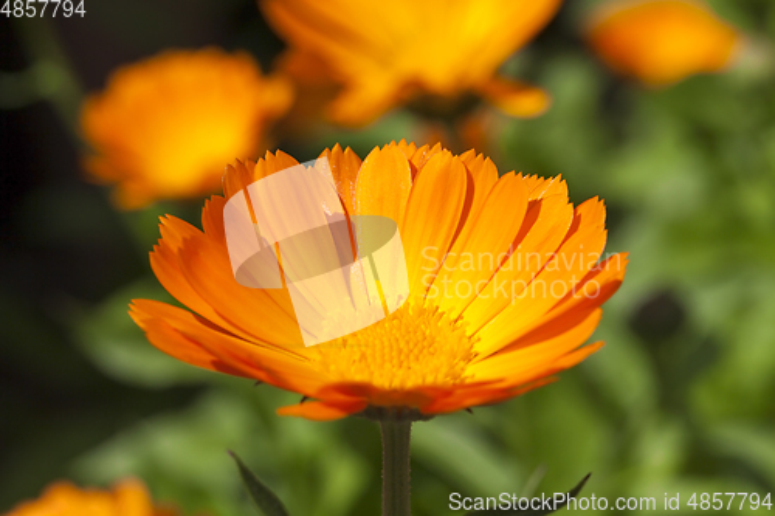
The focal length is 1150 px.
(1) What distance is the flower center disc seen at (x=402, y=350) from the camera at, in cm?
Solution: Approximately 12.8 cm.
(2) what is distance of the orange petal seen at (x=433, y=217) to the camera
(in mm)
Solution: Approximately 124 mm.
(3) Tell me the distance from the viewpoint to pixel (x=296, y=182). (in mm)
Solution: Approximately 122 mm.
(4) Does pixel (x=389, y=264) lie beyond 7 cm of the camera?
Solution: Yep.
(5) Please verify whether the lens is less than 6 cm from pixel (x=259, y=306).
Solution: Nope.
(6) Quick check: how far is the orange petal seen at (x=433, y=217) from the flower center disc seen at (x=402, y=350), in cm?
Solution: Approximately 1.6 cm.
